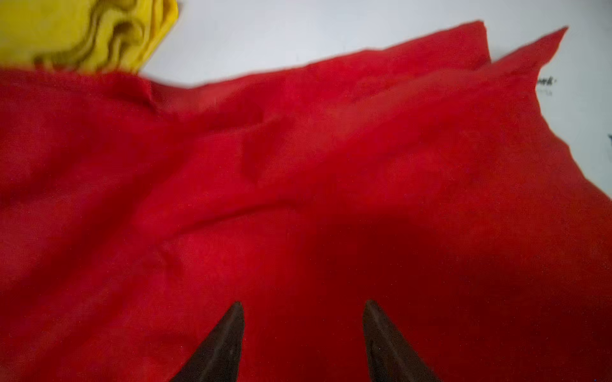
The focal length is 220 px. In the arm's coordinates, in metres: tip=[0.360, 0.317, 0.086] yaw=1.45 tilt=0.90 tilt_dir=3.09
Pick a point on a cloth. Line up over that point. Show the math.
Cloth: pixel (379, 175)
Spot straight below the gripper: (310, 303)
Offset right in the image ≈ 0.060 m
Offset up in the image ≈ 0.088 m
Image right, in the arm's axes = (cos(yaw), sin(yaw)) = (cos(1.45), sin(1.45)) = (0.121, 0.993)
Image up, in the arm's axes = (-sin(yaw), cos(yaw)) = (-0.993, 0.121)
Move = offset right × image right + offset up × image up = 0.060 × (0.121, 0.993) + 0.088 × (-0.993, 0.121) = (-0.080, 0.070) m
New position = tip + move = (0.360, 0.317) + (-0.080, 0.070) = (0.280, 0.387) m
Distance to move = √((-0.080)² + 0.070²) = 0.106 m
Lined up already (within 0.02 m)? 0.106 ≥ 0.02, so no
